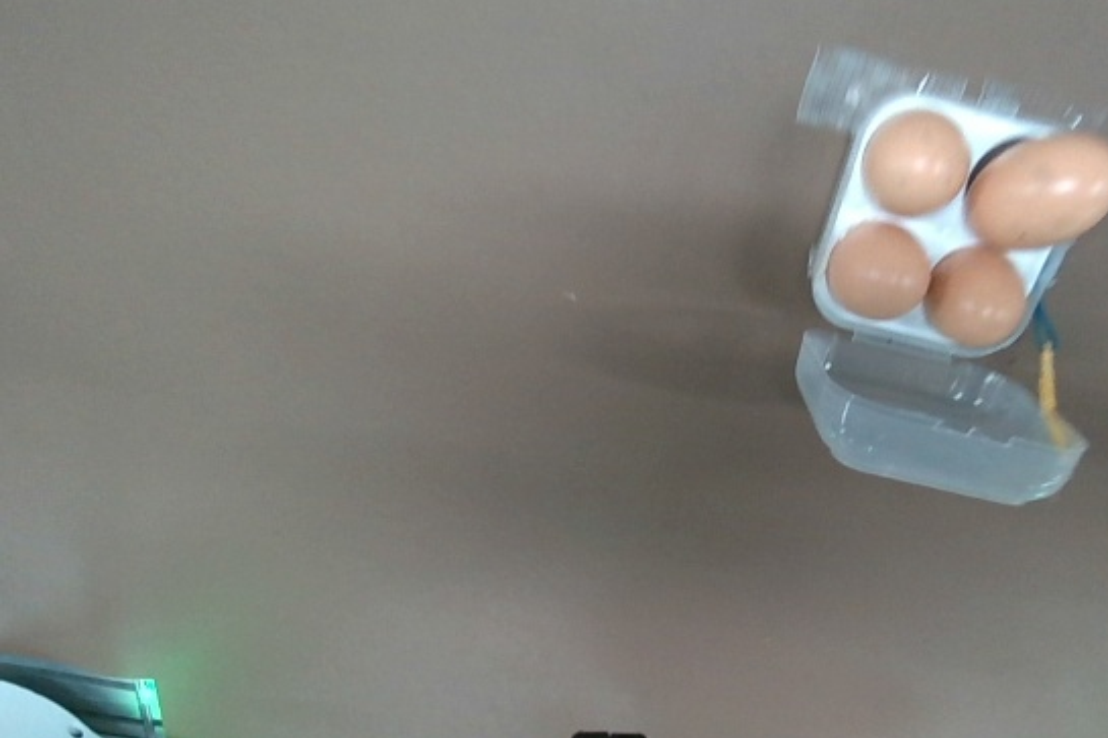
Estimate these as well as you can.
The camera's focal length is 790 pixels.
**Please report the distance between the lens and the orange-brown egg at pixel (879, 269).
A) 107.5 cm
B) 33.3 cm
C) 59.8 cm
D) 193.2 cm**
B

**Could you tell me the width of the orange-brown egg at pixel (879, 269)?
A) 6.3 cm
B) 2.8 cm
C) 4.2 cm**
C

